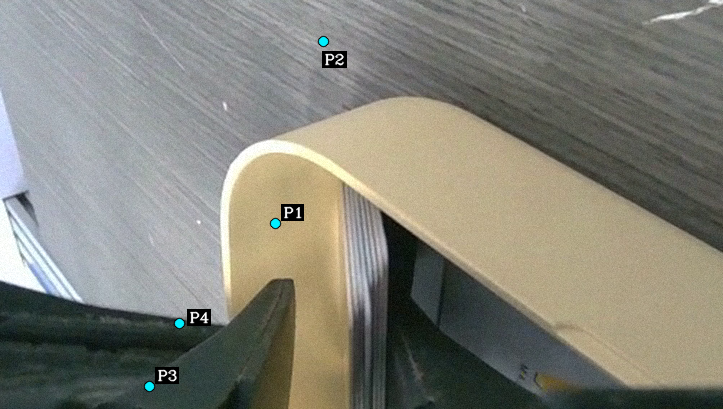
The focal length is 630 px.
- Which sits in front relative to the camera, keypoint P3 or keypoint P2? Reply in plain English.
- The closer one is keypoint P3.
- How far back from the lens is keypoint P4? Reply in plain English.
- Around 16.0 cm.
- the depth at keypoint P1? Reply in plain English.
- Roughly 14.7 cm from the viewpoint.
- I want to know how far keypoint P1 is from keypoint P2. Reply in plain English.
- ~5.2 cm
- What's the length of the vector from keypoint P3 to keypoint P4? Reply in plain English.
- Somewhere around 8.1 cm.
